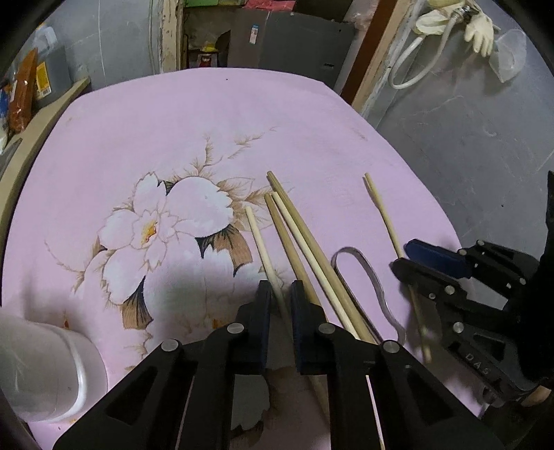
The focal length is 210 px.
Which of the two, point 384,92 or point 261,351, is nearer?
point 261,351

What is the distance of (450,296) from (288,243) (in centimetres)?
11.2

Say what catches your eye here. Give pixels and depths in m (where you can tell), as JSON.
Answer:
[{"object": "bent metal tong", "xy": [375, 282], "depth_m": 0.134}, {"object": "pale chopstick", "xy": [258, 238], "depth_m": 0.135}, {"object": "printed white flower", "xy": [162, 221], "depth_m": 0.124}, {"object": "white plastic cup", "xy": [45, 367]}]

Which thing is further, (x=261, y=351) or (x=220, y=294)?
(x=220, y=294)

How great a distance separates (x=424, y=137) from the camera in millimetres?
598

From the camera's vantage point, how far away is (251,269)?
0.12 metres

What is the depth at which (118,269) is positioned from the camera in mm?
103

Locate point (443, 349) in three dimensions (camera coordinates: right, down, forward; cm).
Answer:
(13.4, 9.4, 11.3)

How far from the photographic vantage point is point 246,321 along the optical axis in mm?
87

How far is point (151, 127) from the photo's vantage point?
0.16 m

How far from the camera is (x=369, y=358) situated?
63 mm

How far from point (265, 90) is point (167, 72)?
39.5 centimetres

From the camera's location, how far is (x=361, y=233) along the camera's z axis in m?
0.15

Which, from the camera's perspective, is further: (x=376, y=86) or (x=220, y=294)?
(x=376, y=86)

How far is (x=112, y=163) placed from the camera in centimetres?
13.7

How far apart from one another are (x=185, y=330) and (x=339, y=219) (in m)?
0.13

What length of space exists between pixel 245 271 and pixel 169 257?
47mm

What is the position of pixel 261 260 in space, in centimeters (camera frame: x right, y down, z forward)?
(-1.0, 1.6, 12.9)
